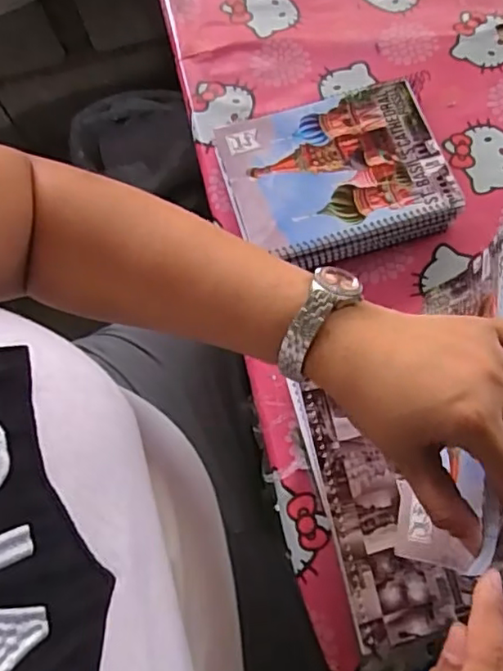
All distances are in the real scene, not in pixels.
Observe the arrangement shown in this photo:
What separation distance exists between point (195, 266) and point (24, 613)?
0.568 ft

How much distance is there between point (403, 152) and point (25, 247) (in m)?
0.352

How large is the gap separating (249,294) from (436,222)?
278mm

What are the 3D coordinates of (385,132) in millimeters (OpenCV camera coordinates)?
(132, -199, 537)

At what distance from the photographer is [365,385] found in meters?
0.290

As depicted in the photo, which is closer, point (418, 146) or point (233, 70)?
point (418, 146)

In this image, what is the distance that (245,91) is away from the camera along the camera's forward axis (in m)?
0.615

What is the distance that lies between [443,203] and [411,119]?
3.80 inches

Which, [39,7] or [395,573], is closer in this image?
[395,573]

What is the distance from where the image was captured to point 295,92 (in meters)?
0.617

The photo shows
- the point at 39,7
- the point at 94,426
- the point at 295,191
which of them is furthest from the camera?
the point at 39,7

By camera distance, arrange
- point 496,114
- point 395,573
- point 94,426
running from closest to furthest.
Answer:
point 94,426 → point 395,573 → point 496,114

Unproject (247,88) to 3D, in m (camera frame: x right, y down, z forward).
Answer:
(-0.001, -0.274, 0.618)

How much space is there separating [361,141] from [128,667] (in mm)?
454

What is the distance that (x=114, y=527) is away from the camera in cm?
26.1

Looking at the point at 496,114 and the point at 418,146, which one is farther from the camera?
the point at 496,114

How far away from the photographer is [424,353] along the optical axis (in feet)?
0.947

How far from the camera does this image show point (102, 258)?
13.07 inches

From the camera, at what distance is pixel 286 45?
63.1cm

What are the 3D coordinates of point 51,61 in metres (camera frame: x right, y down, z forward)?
(-0.373, -0.530, 1.114)

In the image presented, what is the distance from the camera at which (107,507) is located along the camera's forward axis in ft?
0.860

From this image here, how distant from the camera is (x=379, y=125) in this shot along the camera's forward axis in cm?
54.0
